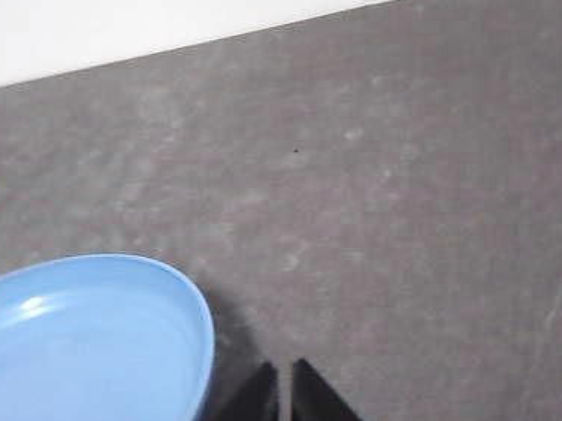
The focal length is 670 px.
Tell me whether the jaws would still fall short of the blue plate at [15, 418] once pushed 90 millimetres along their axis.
Yes.
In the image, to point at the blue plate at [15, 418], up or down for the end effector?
Down.
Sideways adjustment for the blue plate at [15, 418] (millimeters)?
Left by 122 millimetres.
